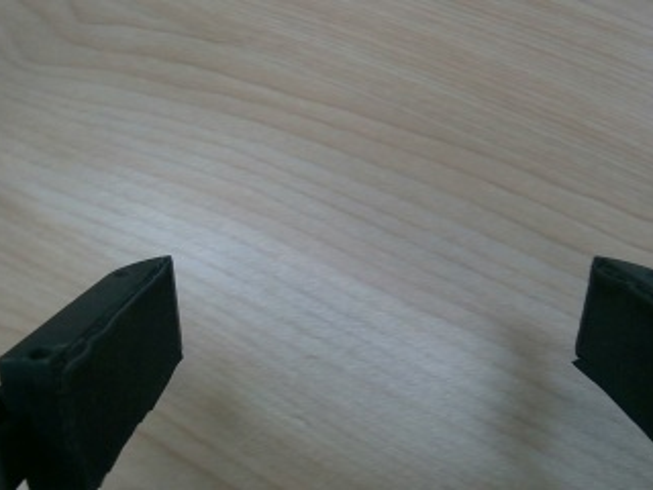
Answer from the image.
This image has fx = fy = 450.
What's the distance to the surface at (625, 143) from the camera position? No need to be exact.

0.13 metres

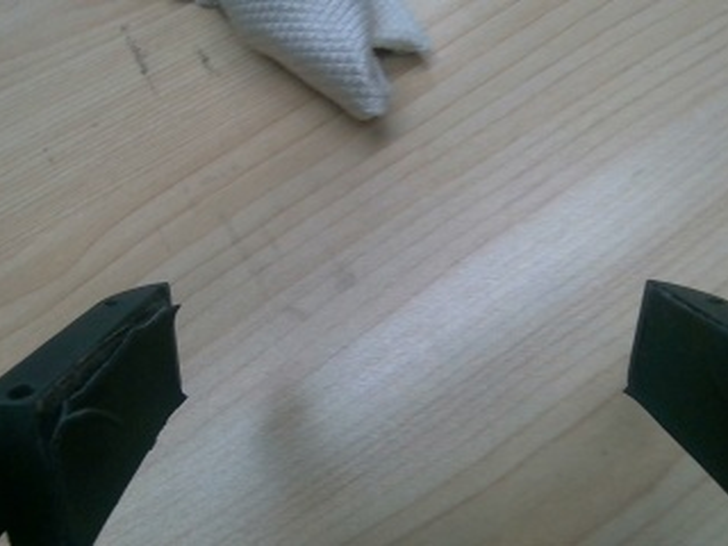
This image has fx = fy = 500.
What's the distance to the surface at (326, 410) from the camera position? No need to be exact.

0.13 metres

